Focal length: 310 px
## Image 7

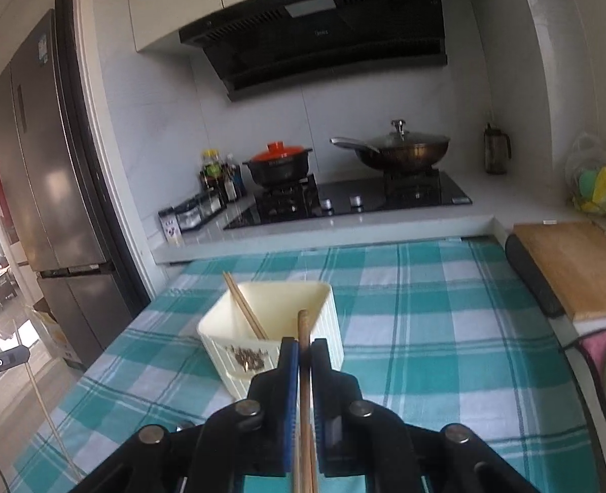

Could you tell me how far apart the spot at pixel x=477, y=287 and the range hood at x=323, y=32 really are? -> roughly 958 mm
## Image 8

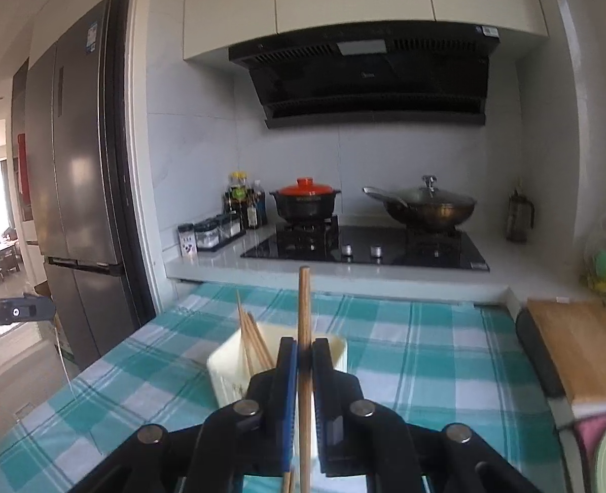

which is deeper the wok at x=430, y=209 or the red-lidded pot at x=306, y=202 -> the red-lidded pot
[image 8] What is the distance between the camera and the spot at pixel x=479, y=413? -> roughly 370 mm
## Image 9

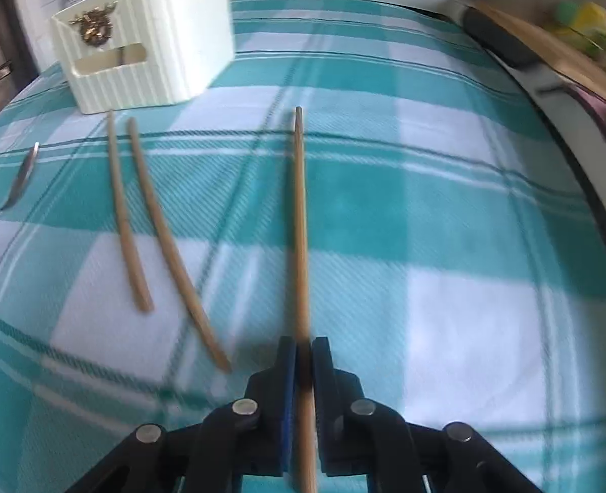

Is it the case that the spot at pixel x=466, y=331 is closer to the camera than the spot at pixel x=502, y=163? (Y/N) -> Y
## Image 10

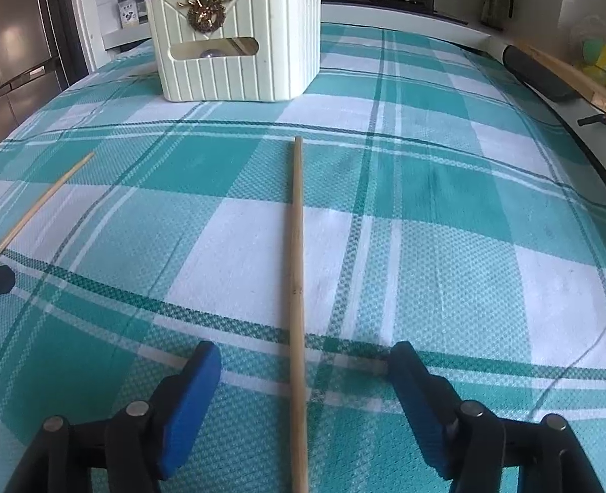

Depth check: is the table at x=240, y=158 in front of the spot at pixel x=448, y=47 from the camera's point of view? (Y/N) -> Y
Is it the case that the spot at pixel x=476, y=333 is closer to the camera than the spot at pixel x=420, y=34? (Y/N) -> Y
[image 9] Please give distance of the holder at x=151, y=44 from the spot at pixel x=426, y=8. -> roughly 588 mm
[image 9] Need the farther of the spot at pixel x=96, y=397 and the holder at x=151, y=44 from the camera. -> the holder at x=151, y=44
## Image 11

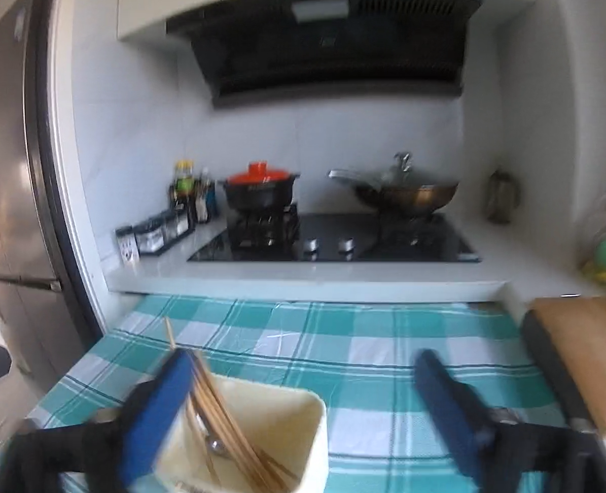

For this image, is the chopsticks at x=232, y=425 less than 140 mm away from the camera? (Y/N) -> N
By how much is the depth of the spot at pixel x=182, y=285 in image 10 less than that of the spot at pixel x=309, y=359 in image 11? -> 359 mm
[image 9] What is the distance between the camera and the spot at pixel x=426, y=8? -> roughly 478 mm
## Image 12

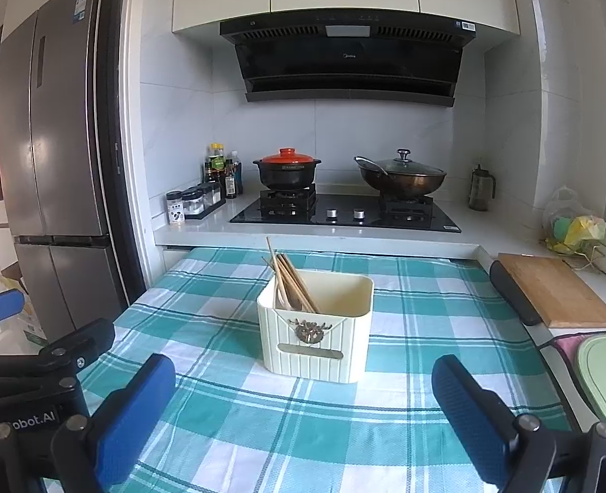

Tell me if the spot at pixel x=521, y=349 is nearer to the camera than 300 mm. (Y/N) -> N
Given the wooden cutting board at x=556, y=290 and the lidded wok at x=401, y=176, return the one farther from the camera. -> the lidded wok
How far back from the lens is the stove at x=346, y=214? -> roughly 1055 mm
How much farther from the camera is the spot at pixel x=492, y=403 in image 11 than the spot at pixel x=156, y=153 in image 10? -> 125 mm
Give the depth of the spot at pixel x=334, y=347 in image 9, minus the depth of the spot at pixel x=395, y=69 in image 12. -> -916 mm
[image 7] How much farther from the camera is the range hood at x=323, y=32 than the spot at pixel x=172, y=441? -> roughly 856 mm
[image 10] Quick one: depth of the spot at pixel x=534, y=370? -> roughly 106 mm
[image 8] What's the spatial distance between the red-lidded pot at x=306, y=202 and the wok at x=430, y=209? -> roughly 402 mm
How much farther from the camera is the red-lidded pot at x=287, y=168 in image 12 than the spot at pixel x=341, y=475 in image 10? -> 983 mm
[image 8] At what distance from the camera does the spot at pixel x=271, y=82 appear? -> roughly 1081 mm
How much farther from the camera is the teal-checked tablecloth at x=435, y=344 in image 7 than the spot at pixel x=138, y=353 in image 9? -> 301 mm
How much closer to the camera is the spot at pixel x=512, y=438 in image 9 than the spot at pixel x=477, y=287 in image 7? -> 426 mm
